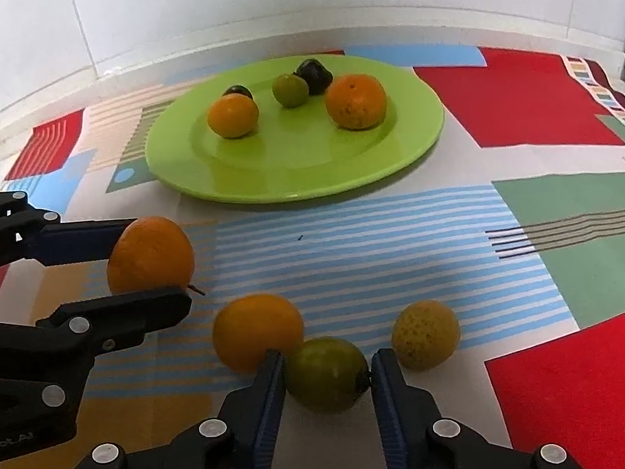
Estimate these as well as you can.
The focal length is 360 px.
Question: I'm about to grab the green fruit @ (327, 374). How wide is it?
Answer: 2.5 cm.

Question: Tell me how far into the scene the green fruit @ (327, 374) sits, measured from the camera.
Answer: 10.9 cm.

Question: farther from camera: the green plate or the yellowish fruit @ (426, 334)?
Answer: The green plate.

